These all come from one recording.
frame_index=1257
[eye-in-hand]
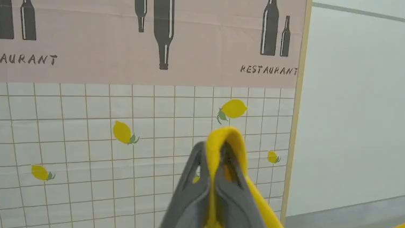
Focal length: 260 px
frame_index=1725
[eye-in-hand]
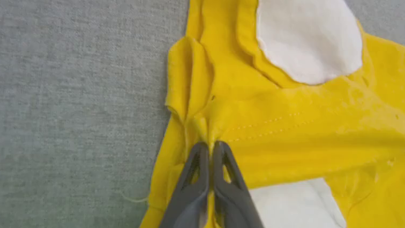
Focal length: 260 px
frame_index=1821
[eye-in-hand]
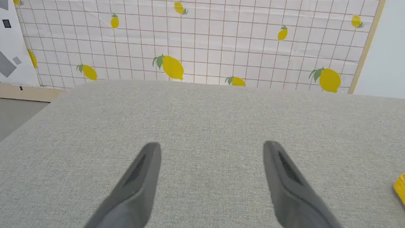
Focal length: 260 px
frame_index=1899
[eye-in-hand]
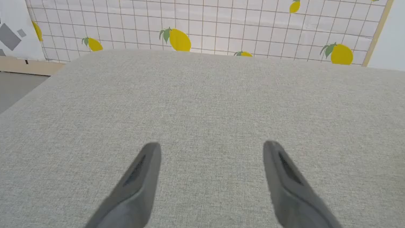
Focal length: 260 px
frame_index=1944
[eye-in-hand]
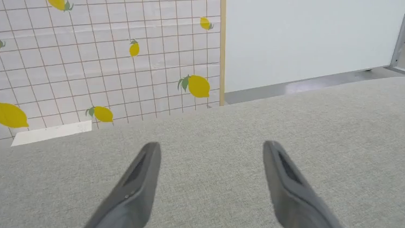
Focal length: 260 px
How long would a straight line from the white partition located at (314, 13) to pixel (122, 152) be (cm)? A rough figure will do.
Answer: ~117 cm
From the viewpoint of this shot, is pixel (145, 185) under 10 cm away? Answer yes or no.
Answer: yes
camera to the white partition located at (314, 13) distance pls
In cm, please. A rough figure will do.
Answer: ~118 cm
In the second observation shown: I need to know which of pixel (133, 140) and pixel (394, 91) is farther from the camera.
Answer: pixel (394, 91)
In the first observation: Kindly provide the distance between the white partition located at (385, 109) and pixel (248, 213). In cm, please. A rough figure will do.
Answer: ~126 cm
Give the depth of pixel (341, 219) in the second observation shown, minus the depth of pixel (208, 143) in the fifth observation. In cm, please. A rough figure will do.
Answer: -18 cm
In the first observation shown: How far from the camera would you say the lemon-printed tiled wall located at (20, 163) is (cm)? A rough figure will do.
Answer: ~55 cm
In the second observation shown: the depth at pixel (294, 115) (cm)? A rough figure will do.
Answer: ~12 cm
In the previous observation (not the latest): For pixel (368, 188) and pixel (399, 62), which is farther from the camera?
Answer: pixel (399, 62)
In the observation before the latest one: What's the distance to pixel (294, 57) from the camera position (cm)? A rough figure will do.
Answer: ~96 cm
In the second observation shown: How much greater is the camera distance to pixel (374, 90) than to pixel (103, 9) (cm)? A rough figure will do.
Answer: ~5 cm
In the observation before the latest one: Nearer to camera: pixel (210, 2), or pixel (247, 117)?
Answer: pixel (247, 117)
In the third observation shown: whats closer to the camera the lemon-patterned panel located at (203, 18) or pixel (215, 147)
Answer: pixel (215, 147)
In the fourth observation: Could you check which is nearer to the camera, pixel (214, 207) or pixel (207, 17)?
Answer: pixel (214, 207)
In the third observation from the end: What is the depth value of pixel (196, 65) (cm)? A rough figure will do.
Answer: ~99 cm
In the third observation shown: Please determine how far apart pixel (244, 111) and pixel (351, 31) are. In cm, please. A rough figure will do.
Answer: ~71 cm
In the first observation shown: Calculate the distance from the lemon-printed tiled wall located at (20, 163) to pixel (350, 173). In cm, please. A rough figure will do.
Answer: ~116 cm
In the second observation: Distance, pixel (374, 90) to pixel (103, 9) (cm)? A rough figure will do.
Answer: ~17 cm
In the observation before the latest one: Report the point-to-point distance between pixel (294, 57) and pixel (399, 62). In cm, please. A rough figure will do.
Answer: ~50 cm
